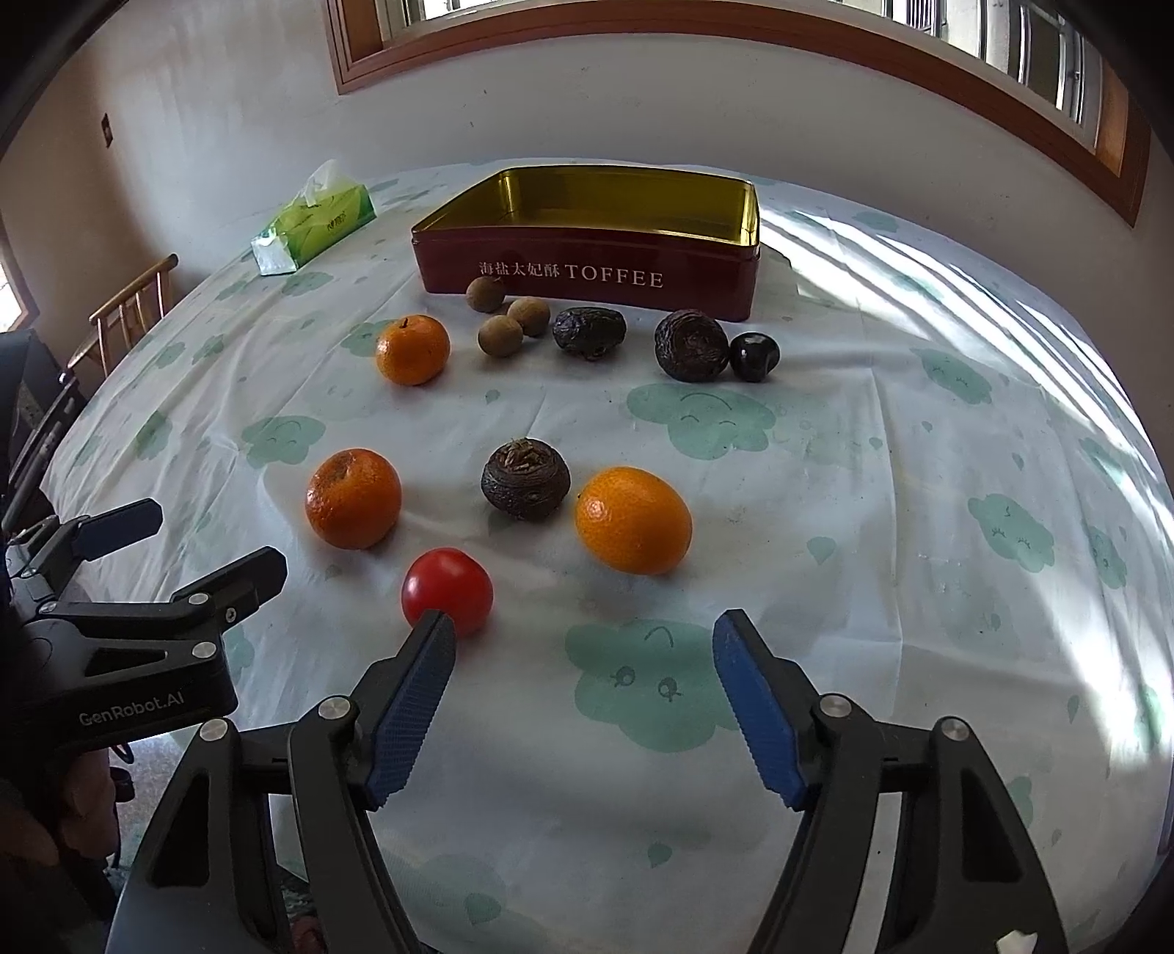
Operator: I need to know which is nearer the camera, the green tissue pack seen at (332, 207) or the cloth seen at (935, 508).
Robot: Going with the cloth.
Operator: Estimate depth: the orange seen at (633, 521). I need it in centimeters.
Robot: Approximately 14.1 centimeters.
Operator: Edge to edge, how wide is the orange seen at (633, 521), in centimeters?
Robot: I'd put it at 4.0 centimeters.
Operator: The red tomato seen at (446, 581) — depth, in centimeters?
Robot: I'd estimate 13.8 centimeters.
